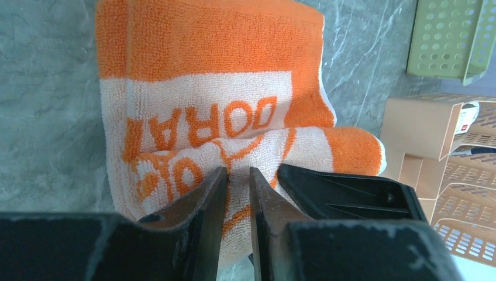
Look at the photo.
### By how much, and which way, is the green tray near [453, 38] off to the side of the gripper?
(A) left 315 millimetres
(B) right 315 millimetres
B

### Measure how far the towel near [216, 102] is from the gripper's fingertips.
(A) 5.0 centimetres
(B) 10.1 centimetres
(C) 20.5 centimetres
A

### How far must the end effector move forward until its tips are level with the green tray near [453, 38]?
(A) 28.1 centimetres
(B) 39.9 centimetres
A

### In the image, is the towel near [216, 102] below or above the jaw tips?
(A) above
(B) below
A

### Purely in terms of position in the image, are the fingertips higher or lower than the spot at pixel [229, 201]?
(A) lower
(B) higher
B

